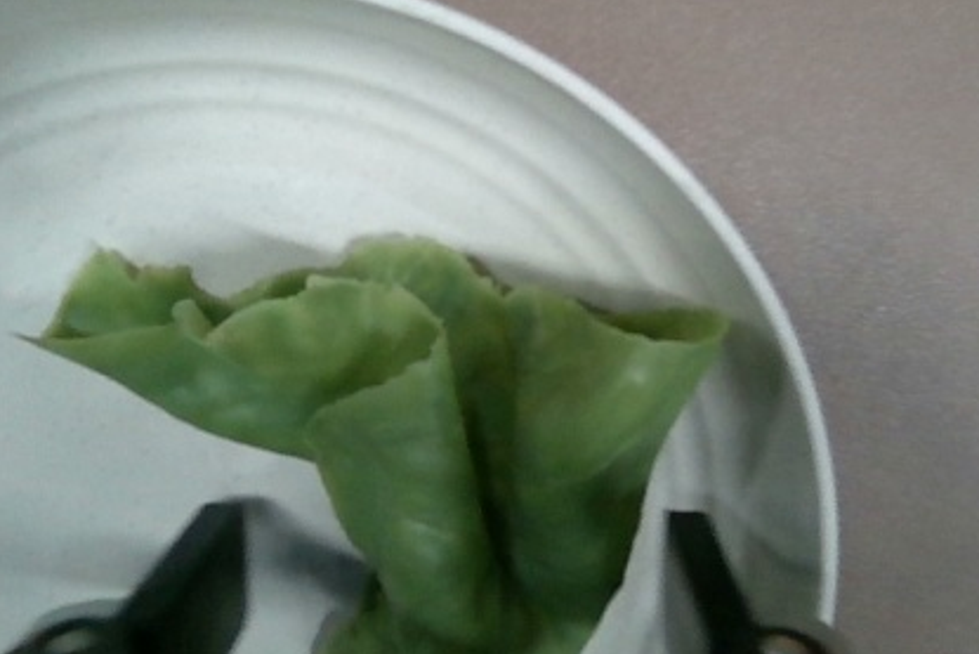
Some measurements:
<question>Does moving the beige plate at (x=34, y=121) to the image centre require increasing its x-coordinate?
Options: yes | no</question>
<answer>yes</answer>
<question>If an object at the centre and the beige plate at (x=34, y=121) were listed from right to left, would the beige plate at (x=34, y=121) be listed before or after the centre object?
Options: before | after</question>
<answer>after</answer>
